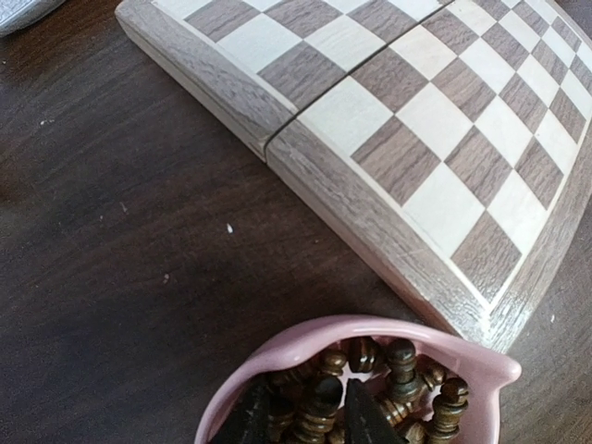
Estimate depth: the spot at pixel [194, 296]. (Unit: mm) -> 137
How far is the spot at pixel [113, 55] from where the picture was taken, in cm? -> 15.4
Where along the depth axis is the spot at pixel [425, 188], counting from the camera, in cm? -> 12.4
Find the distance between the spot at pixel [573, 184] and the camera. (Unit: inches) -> 5.2
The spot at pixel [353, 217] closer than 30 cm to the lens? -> yes
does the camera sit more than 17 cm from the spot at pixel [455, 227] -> no
